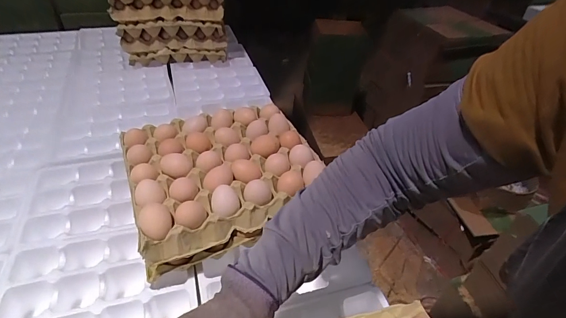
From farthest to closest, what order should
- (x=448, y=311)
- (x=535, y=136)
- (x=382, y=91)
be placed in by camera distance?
(x=382, y=91), (x=448, y=311), (x=535, y=136)

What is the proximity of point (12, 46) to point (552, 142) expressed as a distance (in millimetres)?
1377

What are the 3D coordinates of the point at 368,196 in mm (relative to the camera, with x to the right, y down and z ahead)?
(85, 37, 334)

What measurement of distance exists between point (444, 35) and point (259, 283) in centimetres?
142.9

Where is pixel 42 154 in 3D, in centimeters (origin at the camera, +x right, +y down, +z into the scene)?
(-48.3, -1.0, 67.5)

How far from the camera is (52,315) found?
0.413m

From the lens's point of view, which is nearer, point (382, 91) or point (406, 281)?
point (406, 281)

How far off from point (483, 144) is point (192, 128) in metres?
0.480

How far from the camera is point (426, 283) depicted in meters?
1.433

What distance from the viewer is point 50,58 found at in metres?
1.005

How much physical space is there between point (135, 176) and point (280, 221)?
0.899ft

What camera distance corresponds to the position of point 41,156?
669 mm

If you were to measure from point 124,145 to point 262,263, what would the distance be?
15.00 inches

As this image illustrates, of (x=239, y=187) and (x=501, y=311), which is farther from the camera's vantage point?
(x=501, y=311)

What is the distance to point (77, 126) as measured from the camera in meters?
0.762

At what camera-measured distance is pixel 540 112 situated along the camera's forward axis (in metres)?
0.220

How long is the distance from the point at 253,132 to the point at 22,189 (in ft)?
1.373

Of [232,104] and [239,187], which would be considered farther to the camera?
[232,104]

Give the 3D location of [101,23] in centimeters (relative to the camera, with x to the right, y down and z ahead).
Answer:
(-70.9, -53.2, 131.4)

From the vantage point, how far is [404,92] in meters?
1.494

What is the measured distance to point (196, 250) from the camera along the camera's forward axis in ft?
1.460

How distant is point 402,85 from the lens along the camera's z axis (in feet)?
4.806

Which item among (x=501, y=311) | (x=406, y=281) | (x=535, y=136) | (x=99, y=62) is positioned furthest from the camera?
(x=406, y=281)
